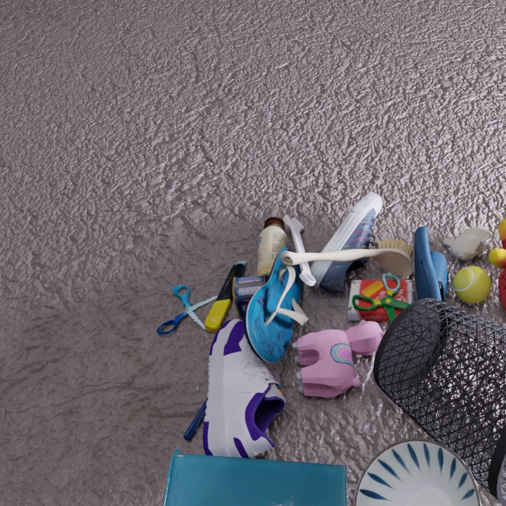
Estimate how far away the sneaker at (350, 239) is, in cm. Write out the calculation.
Edge pixels: (373, 192), (321, 289)
True size across the view ≈ 20.9 cm
Size in pixels = √((373 - 321)² + (289 - 192)²) = 110 px
Focal length ≈ 640 px
Distance = focal length × true size / size in pixels = 640 × 20.9 / 110 = 121.6 cm
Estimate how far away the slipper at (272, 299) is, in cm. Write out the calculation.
Edge pixels: (285, 249), (268, 362)
True size across the view ≈ 19.4 cm
Size in pixels = √((285 - 268)² + (362 - 249)²) = 114 px
Distance = focal length × true size / size in pixels = 640 × 19.4 / 114 = 108.9 cm
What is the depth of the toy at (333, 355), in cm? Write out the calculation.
Edge pixels: (293, 344), (379, 344)
True size across the view ≈ 14.0 cm
Size in pixels = 379 - 293 = 86 px
Distance = focal length × true size / size in pixels = 640 × 14.0 / 86 = 104.2 cm
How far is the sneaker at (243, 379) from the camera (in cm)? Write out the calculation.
Edge pixels: (239, 319), (228, 457)
True size across the view ≈ 21.5 cm
Size in pixels = √((239 - 228)² + (457 - 319)²) = 138 px
Distance = focal length × true size / size in pixels = 640 × 21.5 / 138 = 99.7 cm
